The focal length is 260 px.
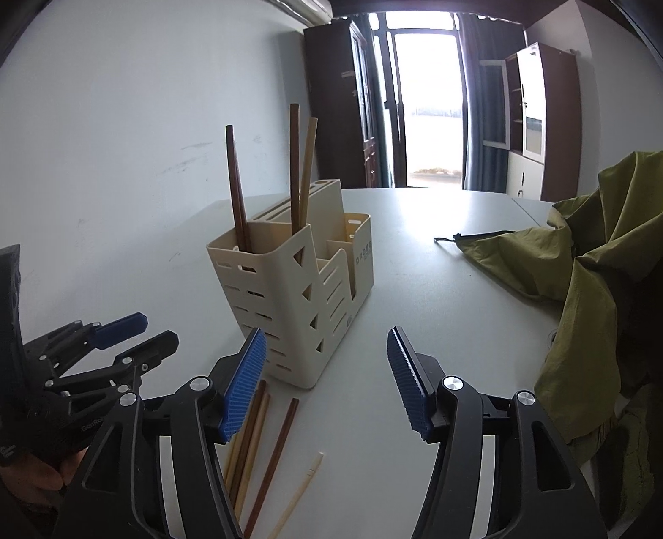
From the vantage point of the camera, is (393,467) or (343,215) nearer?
(393,467)

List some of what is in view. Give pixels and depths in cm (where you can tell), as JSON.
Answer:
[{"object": "cream utensil holder", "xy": [297, 299], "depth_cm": 20.6}, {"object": "white table", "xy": [436, 292], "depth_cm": 37.0}, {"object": "crumpled olive-green jacket", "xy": [586, 256]}]

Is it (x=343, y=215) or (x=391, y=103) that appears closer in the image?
(x=343, y=215)

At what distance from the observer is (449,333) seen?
0.982 ft

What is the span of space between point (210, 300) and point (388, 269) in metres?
0.317

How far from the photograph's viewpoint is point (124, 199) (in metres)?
0.659

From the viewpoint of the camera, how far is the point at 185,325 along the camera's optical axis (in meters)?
0.368

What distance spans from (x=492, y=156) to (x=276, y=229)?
3.169 meters

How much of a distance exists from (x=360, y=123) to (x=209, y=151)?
1418 mm

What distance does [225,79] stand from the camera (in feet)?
3.265

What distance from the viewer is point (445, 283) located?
384 mm

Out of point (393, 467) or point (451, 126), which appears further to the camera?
point (451, 126)

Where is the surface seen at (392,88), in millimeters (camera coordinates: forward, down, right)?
(2562, -2228, 751)

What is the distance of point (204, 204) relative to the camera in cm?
105.8

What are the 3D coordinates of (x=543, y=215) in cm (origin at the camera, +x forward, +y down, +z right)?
(56.6, -16.2, 62.7)

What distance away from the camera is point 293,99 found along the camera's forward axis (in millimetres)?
1693

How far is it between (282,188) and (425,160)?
2174 mm

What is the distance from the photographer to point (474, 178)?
8.652 ft
